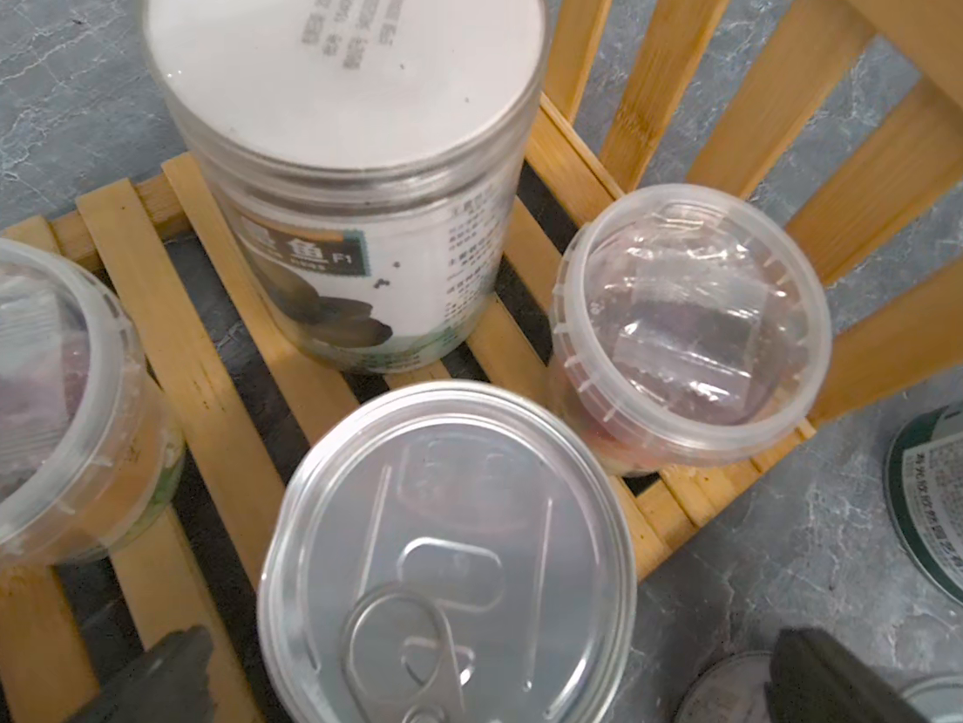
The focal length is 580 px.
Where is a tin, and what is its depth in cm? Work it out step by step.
Pixel: (450, 580)
Endpoints: (268, 554), (630, 636)
Size in the image = √((630 − 268)² + (636 − 554)²) = 371 px
Actual size ≈ 7.4 cm
Distance from the camera = focal length × actual size / size in the image = 580 × 7.4 / 371 = 11.6 cm
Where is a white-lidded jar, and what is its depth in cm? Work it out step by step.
Pixel: (345, 10)
Endpoints: (214, 190), (546, 20)
Size in the image = √((546 − 214)² + (190 − 20)²) = 373 px
Actual size ≈ 8.0 cm
Distance from the camera = focal length × actual size / size in the image = 580 × 8.0 / 373 = 12.4 cm
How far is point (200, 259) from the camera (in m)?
0.226
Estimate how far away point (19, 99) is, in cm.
24.9
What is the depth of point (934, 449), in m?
0.208
